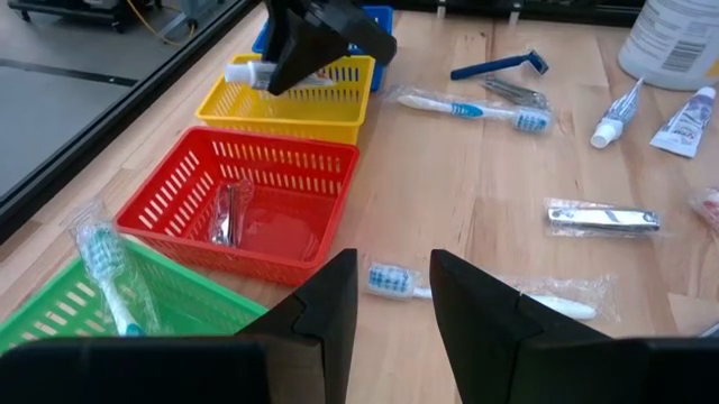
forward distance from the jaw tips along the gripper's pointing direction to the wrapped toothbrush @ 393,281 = 12.7 centimeters
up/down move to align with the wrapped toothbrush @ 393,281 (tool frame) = 8.3 centimeters down
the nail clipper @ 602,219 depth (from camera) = 29.1 centimeters
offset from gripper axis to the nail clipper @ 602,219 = 18.3 centimeters right and 5.4 centimeters down
